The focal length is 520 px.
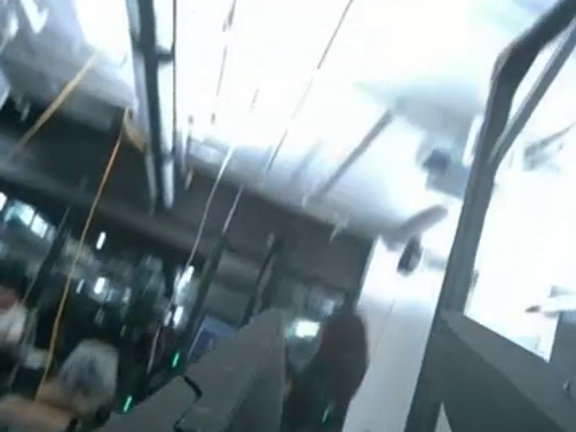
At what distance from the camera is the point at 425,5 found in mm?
2287

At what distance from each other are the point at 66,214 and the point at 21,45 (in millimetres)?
1372

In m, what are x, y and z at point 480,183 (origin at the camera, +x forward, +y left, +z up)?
(0.762, -0.287, 0.047)

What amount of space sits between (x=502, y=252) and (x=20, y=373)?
3.750 metres

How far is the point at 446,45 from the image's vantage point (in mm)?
2439

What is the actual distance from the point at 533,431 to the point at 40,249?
4822mm

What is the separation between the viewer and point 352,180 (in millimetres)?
3893

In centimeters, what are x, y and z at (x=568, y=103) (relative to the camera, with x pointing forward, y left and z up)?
(240.4, -132.7, 53.0)

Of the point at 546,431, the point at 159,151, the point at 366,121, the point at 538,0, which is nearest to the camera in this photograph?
the point at 546,431

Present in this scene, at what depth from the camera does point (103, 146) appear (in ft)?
15.757

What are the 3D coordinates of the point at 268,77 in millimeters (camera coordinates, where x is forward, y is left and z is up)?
(3172, 110, 821)

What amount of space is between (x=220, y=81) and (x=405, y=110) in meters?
1.200

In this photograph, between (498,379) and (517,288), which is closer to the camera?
(498,379)

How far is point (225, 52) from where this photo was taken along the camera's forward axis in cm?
309.4

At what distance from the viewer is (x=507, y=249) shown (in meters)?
3.626

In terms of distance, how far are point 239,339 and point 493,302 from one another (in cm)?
386.3

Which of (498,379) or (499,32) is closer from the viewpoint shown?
(498,379)

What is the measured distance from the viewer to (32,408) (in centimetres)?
189.1

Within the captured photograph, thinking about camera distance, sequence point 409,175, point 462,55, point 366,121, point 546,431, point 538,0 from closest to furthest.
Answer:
point 546,431
point 538,0
point 462,55
point 366,121
point 409,175

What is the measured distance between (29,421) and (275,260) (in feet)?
9.435

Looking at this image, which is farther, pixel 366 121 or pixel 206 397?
pixel 366 121

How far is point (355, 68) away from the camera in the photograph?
9.218 feet

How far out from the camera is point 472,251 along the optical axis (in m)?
0.737
